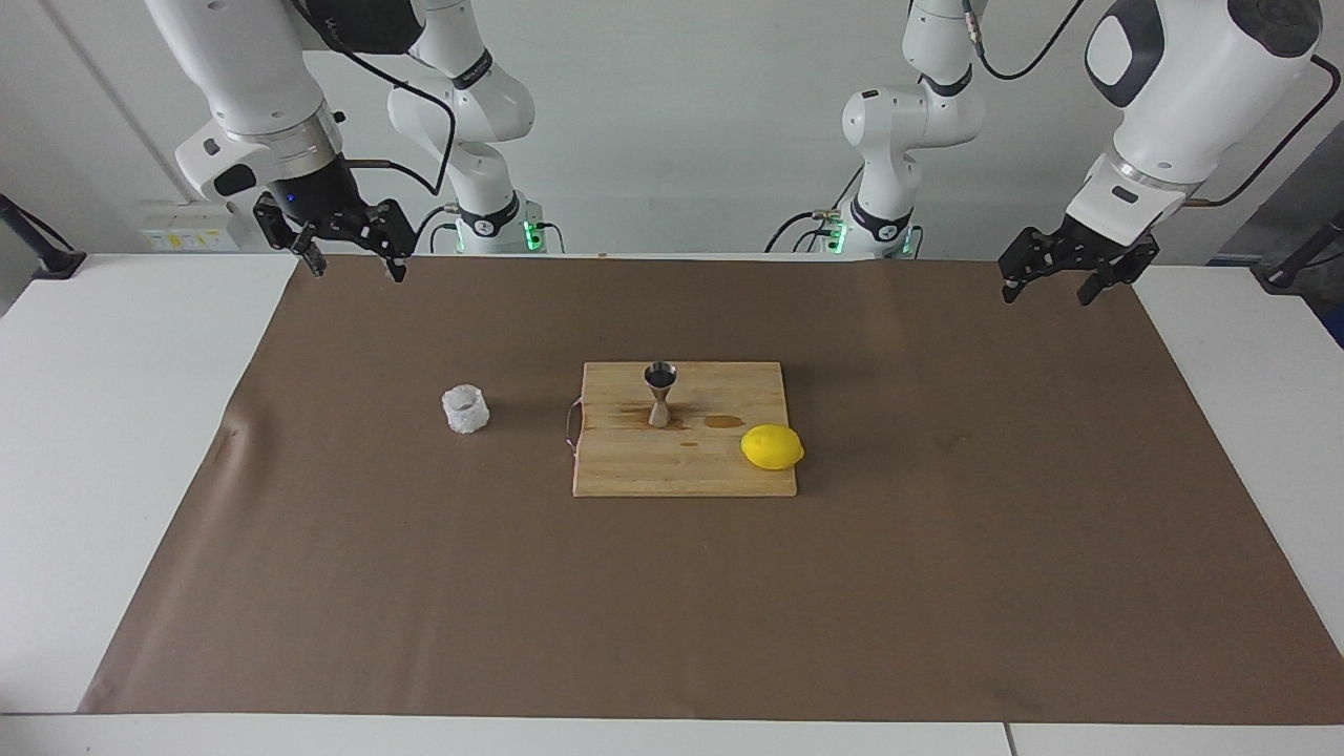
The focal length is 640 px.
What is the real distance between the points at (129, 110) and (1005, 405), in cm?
213.4
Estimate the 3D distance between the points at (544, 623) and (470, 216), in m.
0.808
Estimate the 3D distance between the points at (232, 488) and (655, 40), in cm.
128.4
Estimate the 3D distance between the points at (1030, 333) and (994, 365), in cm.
11.5
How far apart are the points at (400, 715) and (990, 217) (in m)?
1.996
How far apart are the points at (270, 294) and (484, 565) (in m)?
0.696
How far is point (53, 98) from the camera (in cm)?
160.5
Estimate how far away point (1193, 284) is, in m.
1.236
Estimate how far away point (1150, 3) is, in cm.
55.6
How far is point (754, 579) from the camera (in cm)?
88.5
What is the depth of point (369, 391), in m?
1.058
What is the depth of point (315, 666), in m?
0.812
